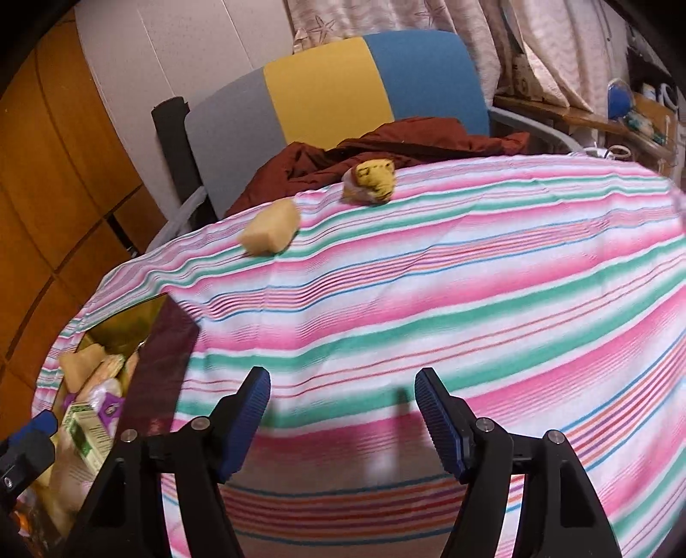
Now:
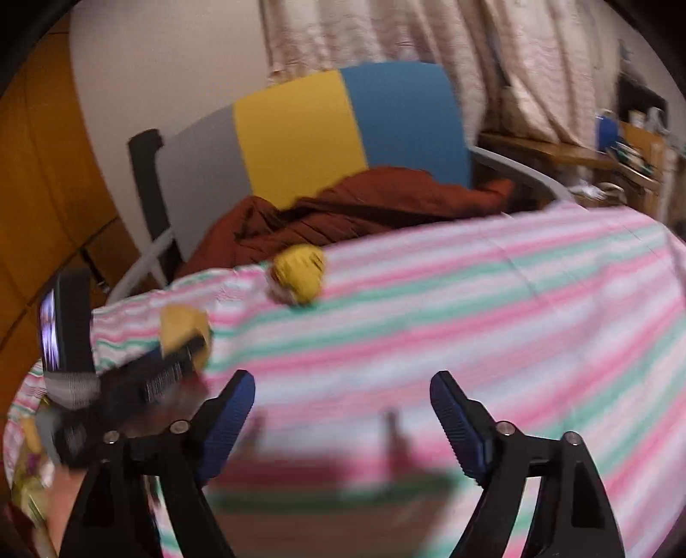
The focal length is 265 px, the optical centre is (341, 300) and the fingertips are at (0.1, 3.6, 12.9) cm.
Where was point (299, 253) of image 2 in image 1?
[376, 162]
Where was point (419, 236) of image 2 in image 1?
[459, 163]
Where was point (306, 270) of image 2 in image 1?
[385, 173]
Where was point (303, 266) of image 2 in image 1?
[383, 169]
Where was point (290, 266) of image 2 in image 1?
[371, 169]
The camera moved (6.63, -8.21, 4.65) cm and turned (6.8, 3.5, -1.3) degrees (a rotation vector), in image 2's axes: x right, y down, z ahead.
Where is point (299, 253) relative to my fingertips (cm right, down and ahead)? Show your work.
In image 1: (376, 162)
Lens distortion: too large to triangulate
Estimated depth: about 25.0 cm
Right of the camera: about -4.0 cm
Down from the camera: about -4.6 cm
Offset = (right, down, depth) - fingertips = (-4.0, -4.6, 25.0) - (0.1, 3.6, 12.9) = (-4.1, -8.2, 12.1) cm
Is that point where the fingertips would close? no
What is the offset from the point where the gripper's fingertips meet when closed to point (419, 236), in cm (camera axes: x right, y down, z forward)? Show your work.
In image 1: (459, 163)
Lens distortion: too large to triangulate
Estimated depth: about 32.3 cm
Right of the camera: about 10.0 cm
Down from the camera: about -8.3 cm
Offset = (right, down, depth) - fingertips = (10.0, -8.3, 32.3) - (0.1, 3.6, 12.9) = (9.9, -11.9, 19.4) cm
Is that point where the fingertips would close? no
